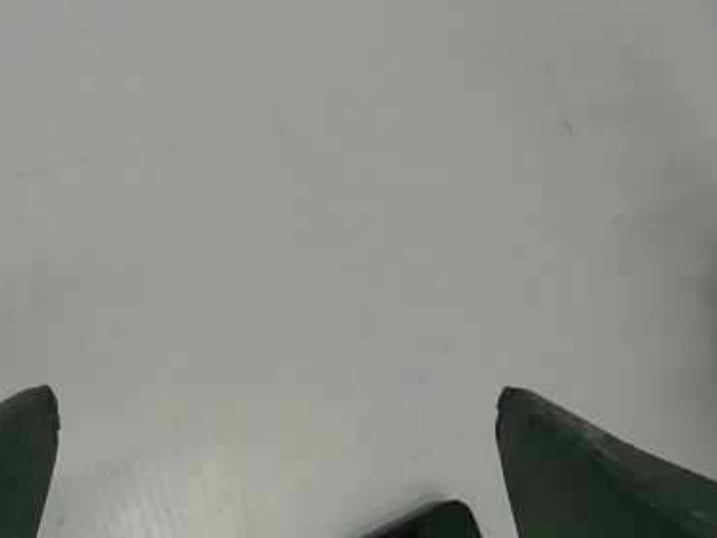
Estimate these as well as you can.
### From pixel x=124, y=35, how far is pixel x=297, y=74?
A: 14.2 cm
B: 6.0 cm
C: 9.2 cm
D: 3.9 cm
C

### From this vantage point, how far off is pixel x=297, y=74?
A: 40.1 cm
B: 11.9 cm
C: 73.8 cm
D: 21.8 cm
A

### How far is pixel x=268, y=89 located from pixel x=345, y=513?
A: 38.6 cm
B: 6.3 cm
C: 21.1 cm
D: 11.6 cm
C

### Find the distance between pixel x=345, y=513 and the camera.
A: 33.0 cm
B: 7.1 cm
C: 15.4 cm
A

### From where this photo was taken, how far away is pixel x=268, y=89?
A: 20.1 cm
B: 38.8 cm
C: 10.4 cm
B

